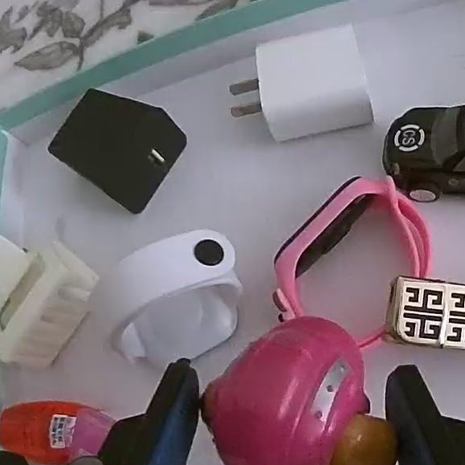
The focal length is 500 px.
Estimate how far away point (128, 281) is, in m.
0.152
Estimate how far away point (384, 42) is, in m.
0.212
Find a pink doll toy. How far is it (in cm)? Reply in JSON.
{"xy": [285, 402], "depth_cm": 9.4}
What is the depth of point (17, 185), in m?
0.238
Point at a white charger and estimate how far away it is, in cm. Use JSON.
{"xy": [317, 85], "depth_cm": 18.2}
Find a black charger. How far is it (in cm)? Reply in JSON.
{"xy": [116, 149], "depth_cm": 19.3}
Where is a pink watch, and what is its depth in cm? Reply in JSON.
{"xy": [341, 234], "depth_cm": 17.7}
